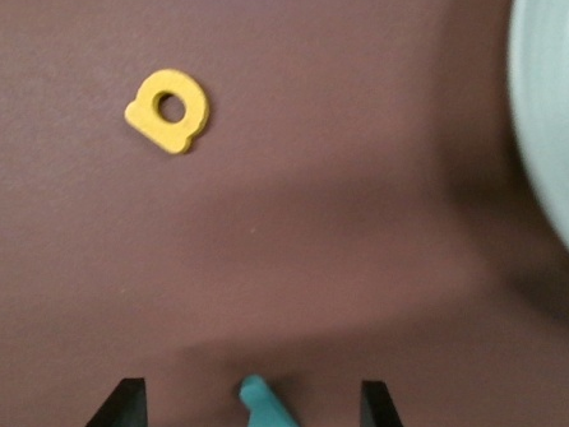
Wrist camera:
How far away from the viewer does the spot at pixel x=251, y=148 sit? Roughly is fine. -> 181 mm
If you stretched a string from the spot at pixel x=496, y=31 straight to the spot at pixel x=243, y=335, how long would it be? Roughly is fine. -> 145 mm
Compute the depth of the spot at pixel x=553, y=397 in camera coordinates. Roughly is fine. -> 192 mm
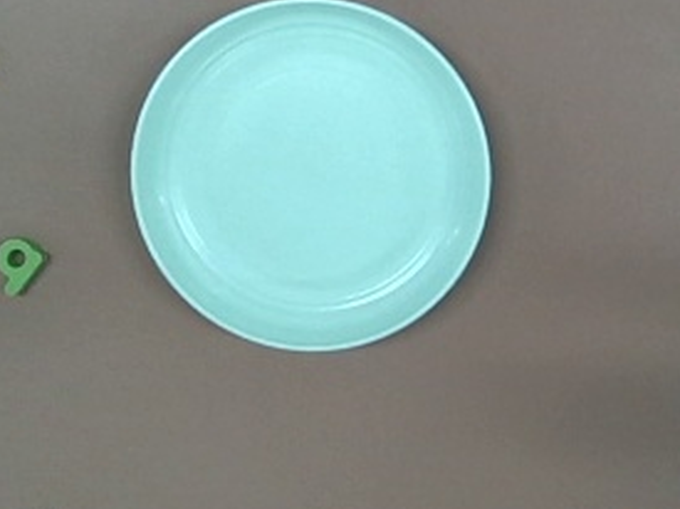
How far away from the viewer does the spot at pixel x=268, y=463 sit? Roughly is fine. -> 602 mm
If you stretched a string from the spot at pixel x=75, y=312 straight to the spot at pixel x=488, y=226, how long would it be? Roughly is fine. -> 251 mm
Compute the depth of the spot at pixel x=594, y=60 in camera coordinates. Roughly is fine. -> 530 mm
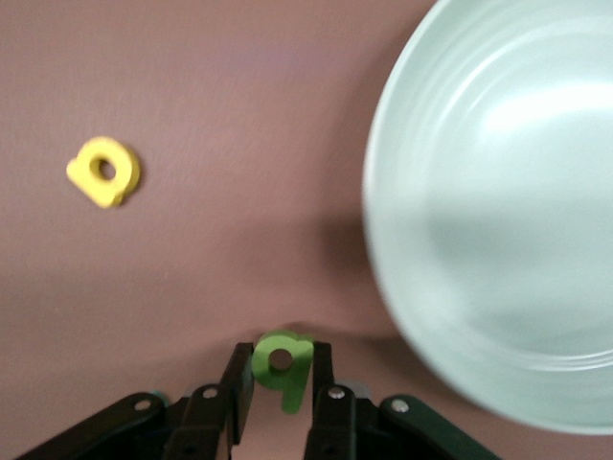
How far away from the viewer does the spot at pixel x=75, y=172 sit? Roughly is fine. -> 156 mm
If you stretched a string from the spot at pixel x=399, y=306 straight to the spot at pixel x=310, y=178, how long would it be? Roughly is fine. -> 66 mm
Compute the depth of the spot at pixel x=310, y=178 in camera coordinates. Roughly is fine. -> 164 mm
